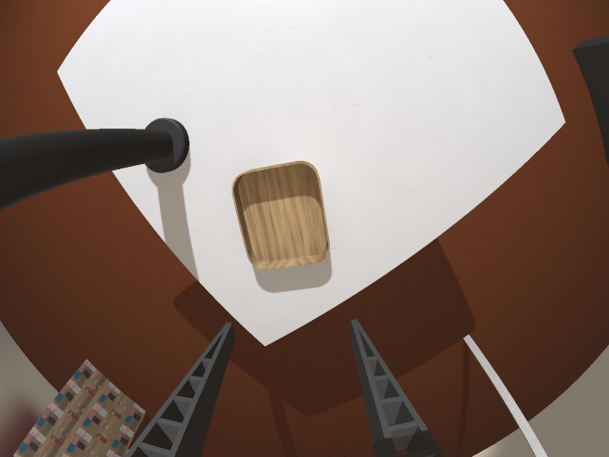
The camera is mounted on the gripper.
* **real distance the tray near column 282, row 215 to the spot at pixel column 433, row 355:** 1538 mm
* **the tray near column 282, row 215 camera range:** 401 mm
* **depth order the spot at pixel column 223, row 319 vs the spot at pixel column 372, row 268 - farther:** The spot at pixel column 223, row 319
